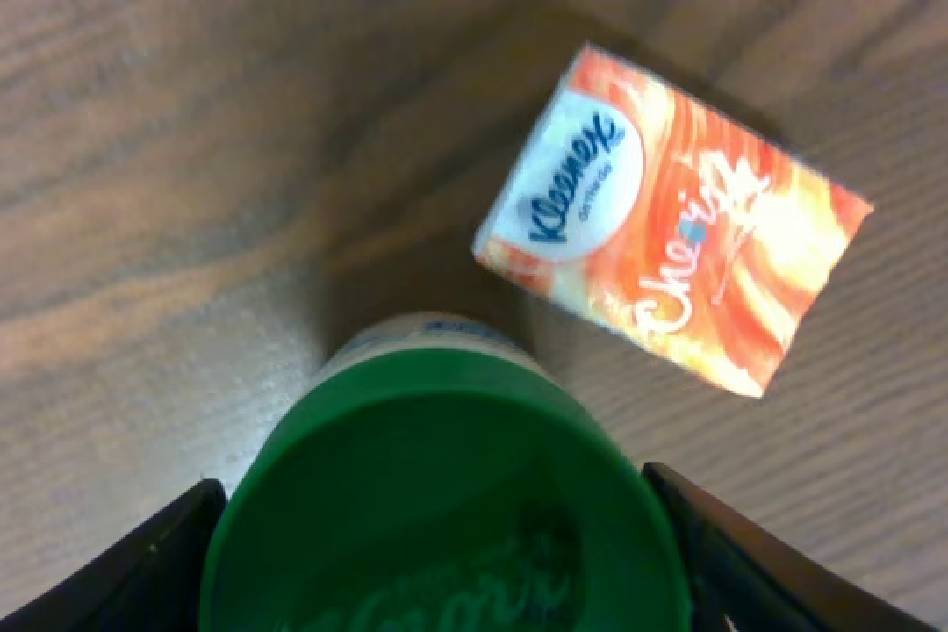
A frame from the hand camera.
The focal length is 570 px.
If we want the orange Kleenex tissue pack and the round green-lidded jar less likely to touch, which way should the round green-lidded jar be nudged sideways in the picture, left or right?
left

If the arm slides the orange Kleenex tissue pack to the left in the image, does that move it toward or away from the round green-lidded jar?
toward

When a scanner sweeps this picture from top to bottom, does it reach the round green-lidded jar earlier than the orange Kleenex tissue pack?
no

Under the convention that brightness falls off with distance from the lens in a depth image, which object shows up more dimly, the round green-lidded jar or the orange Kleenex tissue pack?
the orange Kleenex tissue pack

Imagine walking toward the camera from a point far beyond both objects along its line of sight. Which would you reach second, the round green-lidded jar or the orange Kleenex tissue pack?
the round green-lidded jar

